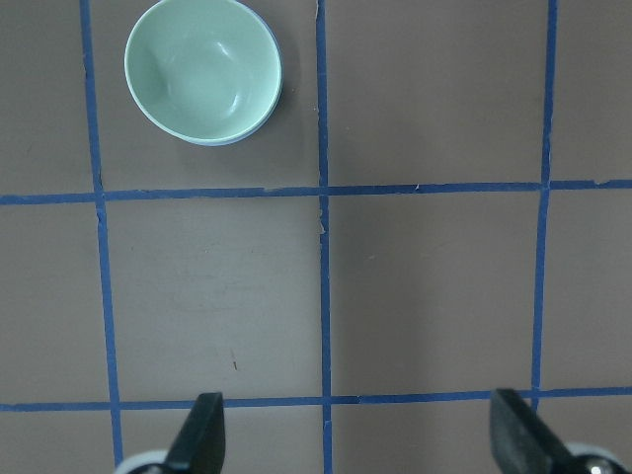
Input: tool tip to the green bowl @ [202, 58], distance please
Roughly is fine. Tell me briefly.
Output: My estimate: 41 cm.
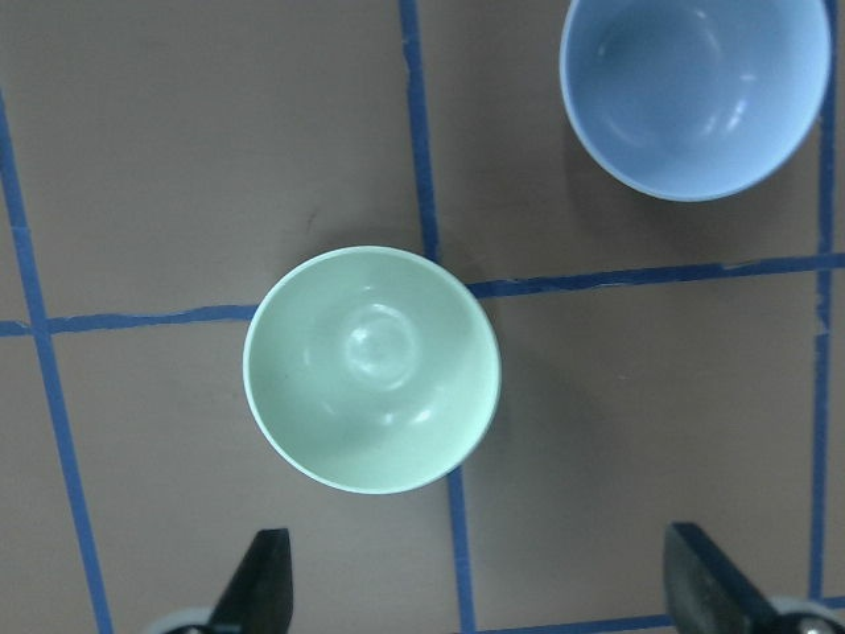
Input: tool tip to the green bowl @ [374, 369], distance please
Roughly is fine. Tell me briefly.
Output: My estimate: 22 cm.
